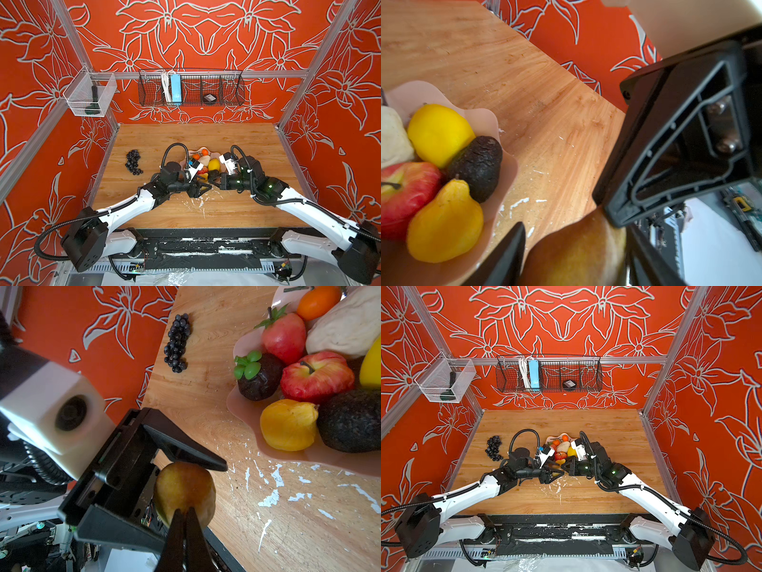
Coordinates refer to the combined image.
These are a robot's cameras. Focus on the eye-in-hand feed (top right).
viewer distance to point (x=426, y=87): 23.1 cm
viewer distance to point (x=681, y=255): 34.7 cm
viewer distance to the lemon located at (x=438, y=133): 19.4 cm
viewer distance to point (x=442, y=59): 35.5 cm
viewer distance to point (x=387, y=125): 17.7 cm
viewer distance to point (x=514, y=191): 27.0 cm
